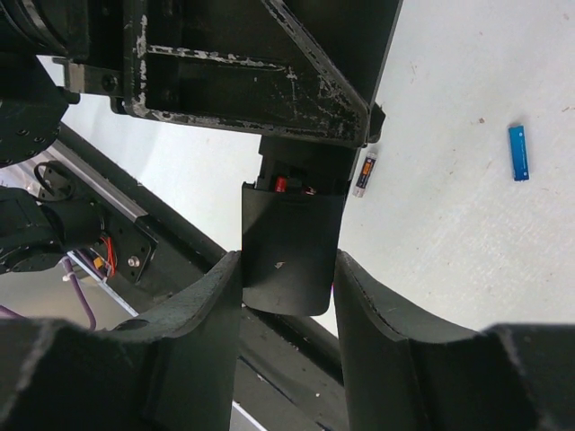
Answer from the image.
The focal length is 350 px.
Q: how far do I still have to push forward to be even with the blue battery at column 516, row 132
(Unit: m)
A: 0.141 metres or so.
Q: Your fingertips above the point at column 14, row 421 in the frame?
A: Yes.
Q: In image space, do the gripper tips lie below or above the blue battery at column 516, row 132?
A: In the image, the gripper tips are below the blue battery at column 516, row 132.
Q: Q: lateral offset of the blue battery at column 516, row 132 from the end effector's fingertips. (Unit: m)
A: Approximately 0.176 metres to the right.
